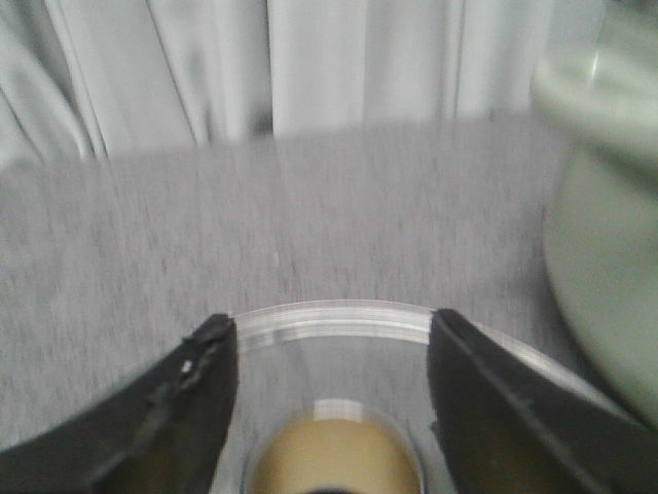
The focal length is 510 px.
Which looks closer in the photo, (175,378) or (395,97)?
(175,378)

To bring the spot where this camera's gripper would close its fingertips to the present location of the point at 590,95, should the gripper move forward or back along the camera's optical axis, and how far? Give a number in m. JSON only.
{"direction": "forward", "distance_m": 0.020}

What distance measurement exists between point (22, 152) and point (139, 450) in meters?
0.466

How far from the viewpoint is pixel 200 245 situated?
0.326m

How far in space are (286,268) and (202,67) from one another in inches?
9.71

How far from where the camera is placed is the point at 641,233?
0.524ft

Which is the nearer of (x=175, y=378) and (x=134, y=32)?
(x=175, y=378)

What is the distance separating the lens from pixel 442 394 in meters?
0.112

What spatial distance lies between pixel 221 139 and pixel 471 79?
0.249m

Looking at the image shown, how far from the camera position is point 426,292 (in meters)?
0.277

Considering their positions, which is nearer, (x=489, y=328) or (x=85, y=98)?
(x=489, y=328)

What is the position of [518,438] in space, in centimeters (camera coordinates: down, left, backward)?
(3.2, -2.9, -7.7)

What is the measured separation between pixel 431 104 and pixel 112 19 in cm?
29.7

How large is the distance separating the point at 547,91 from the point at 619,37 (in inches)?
1.82

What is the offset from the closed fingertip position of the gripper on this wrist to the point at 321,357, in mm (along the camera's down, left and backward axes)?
(28, 4, -120)

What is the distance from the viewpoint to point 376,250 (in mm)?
315

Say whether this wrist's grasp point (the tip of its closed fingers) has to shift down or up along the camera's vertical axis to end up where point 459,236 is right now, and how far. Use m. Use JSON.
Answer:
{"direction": "up", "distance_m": 0.027}

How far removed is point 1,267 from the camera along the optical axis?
312 mm

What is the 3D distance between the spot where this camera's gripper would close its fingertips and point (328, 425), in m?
0.021

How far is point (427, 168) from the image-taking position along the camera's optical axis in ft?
1.366

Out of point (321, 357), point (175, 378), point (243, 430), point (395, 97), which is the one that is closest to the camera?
point (175, 378)

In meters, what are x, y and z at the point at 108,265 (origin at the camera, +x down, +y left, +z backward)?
(0.023, 0.135, -0.311)

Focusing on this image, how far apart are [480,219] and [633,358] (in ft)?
0.584

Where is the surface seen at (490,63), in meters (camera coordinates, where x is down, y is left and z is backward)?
(-0.156, -0.154, -0.487)

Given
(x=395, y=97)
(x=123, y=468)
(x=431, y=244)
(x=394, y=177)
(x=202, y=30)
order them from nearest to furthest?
1. (x=123, y=468)
2. (x=431, y=244)
3. (x=394, y=177)
4. (x=202, y=30)
5. (x=395, y=97)

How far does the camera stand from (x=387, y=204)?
368 mm

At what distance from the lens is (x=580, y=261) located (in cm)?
19.3
